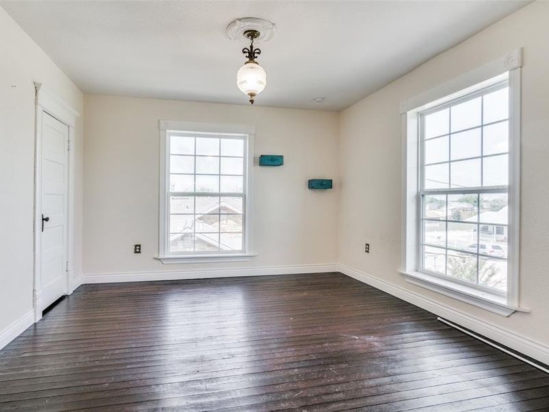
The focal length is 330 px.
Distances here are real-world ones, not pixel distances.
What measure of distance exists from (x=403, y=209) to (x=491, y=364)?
1.75 meters

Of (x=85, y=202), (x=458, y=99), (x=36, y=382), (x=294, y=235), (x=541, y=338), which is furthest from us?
(x=294, y=235)

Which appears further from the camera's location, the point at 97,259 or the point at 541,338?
the point at 97,259

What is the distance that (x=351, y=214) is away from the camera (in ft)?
15.9

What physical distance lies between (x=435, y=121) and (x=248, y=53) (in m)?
2.00

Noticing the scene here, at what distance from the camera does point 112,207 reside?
169 inches

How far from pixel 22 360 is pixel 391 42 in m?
3.82

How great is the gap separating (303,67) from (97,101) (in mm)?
2710

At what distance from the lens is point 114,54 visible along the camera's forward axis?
3127 millimetres

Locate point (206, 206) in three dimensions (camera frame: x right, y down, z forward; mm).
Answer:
(-959, 6, 4672)

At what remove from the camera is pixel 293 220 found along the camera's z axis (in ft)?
16.4

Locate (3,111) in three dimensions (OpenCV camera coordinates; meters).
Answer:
(-2.03, -0.70, 2.42)

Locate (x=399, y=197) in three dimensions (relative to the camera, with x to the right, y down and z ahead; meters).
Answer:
(1.42, -0.10, 3.82)

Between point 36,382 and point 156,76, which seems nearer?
point 36,382

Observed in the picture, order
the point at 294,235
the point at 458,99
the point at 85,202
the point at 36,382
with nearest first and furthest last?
1. the point at 36,382
2. the point at 458,99
3. the point at 85,202
4. the point at 294,235

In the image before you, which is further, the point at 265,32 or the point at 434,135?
the point at 434,135

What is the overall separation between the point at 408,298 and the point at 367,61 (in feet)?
8.29

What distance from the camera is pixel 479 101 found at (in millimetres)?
2949

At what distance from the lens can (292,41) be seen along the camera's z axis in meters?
2.92

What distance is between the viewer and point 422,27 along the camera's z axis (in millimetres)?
2732

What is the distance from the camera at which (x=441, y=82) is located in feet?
10.5

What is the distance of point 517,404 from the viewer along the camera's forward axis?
1932mm

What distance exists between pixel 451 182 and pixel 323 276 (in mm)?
2263
